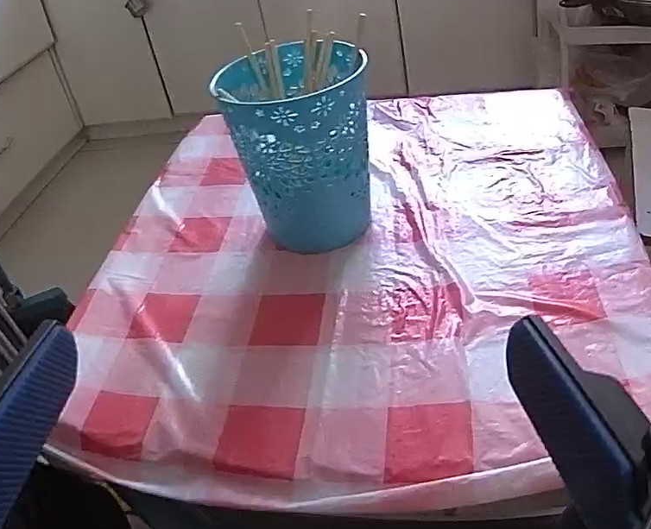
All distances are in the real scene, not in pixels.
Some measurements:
Between the spot at pixel 97,197 and the spot at pixel 452,344, how far is it?

134.7 centimeters

What distance is the spot at pixel 0,487 from the camera at?

7.7 centimeters

If I'm looking through this camera, how far away is the spot at pixel 452,344?

37.6 centimeters

Quick one: the spot at pixel 501,381 or the spot at pixel 97,197, which is farther out from the camera?

The spot at pixel 97,197

Find the distance between the spot at pixel 365,179 and the camera.

46.1 centimeters

Distance of the spot at pixel 593,66 from the lens?

110.4 centimeters

The spot at pixel 199,422 — depth?

35.7 centimeters

